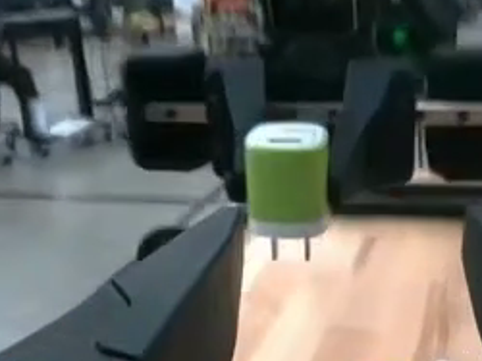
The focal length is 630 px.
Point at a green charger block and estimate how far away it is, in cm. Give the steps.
Pixel: (286, 143)
Edge pixels: (287, 122), (287, 238)
Size in the image = 238 − 122 = 116 px
True size ≈ 4.0 cm
Distance from the camera = focal length × true size ÷ size in the image = 630 × 4.0 ÷ 116 = 21.7 cm
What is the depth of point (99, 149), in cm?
414.9
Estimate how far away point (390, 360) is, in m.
0.443
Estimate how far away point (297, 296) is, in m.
0.542
